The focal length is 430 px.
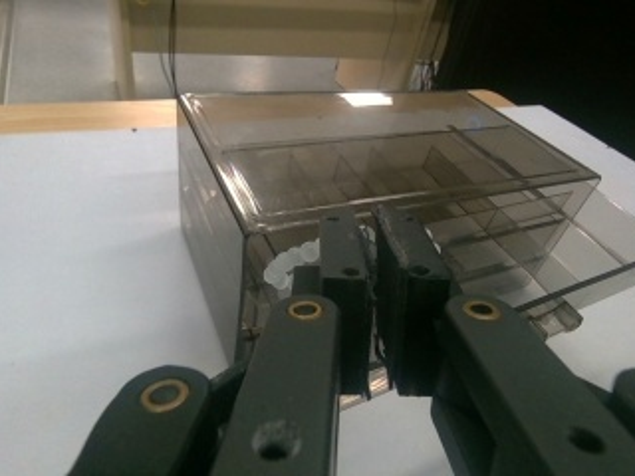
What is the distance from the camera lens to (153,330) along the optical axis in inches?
9.82

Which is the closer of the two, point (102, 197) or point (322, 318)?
point (322, 318)

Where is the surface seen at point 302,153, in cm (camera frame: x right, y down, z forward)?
(-0.8, -4.6, 23.4)

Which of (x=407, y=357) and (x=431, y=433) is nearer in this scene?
(x=407, y=357)

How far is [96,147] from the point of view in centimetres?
37.9

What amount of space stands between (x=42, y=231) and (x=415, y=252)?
0.292 m

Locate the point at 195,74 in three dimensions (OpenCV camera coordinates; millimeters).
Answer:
(-521, -700, 1842)

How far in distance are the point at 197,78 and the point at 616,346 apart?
184.6cm

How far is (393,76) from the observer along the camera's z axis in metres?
1.663

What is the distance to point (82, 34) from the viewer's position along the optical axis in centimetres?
234.6

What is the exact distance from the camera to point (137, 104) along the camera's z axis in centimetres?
48.6

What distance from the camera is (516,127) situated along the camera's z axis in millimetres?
302

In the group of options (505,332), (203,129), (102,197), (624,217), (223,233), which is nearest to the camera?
(505,332)

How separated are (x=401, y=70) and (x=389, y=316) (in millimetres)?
1728

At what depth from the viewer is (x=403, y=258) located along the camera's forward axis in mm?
86

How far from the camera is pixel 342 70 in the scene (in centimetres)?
203.9

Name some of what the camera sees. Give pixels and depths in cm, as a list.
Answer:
- box (378, 161): 25.1 cm

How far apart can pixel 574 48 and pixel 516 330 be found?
132.3 centimetres
